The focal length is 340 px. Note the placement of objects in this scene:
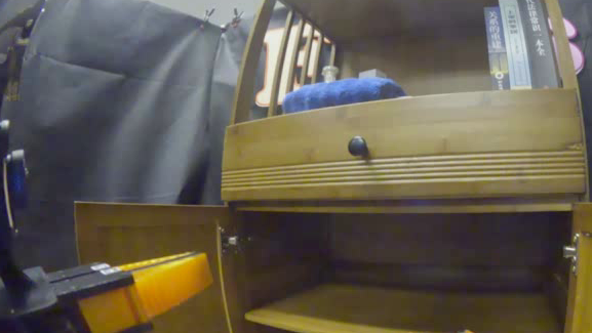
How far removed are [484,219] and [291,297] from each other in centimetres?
46.2

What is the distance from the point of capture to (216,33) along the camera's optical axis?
3.885 feet

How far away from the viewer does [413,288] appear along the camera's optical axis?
0.645 m

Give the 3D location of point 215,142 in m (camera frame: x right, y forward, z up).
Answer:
(-0.268, 1.059, 0.088)

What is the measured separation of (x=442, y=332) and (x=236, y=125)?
50.5 centimetres

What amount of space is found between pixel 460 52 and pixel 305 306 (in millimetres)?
763

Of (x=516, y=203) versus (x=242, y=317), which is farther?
(x=242, y=317)

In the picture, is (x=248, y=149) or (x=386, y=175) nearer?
(x=386, y=175)

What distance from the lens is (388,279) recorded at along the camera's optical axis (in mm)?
707

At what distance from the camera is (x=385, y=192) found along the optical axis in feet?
1.260

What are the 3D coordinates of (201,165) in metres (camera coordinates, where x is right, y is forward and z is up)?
(-0.303, 1.011, 0.010)

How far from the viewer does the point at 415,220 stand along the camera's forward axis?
27.26 inches

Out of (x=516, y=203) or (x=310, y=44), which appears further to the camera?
(x=310, y=44)

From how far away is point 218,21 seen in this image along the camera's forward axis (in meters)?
1.268

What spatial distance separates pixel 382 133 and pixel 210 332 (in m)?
0.460

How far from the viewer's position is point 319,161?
0.451m

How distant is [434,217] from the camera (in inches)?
26.32

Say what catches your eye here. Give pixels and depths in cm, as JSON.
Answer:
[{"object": "cabinet", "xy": [403, 151], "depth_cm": 38.2}]
